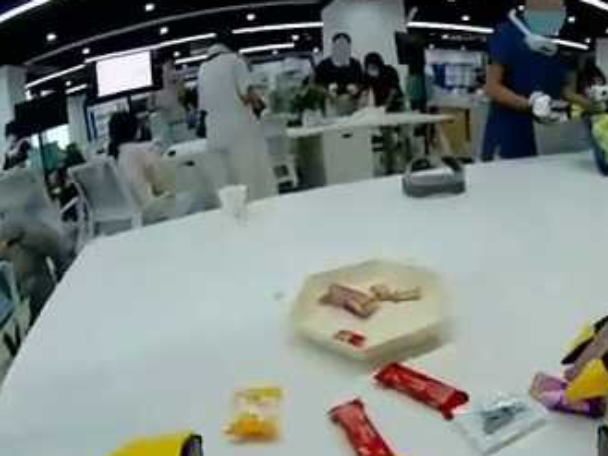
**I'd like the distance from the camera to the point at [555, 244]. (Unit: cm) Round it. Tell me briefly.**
It's roughly 61 cm from the lens.

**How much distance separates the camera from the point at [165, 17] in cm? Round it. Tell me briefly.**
Roughly 510 cm.

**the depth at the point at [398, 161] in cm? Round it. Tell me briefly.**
About 408 cm.

